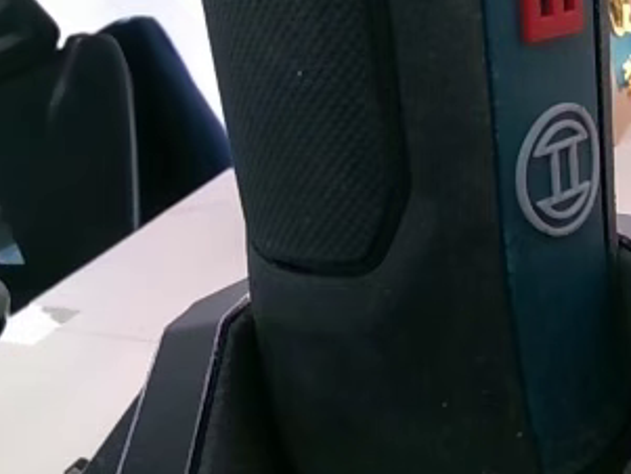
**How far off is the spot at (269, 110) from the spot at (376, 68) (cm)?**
1.1

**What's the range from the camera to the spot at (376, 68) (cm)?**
6.2

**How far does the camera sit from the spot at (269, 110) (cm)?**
6.8

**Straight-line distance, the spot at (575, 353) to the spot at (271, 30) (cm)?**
3.8

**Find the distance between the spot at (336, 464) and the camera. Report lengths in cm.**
7.7

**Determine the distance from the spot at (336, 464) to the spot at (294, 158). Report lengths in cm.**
2.9

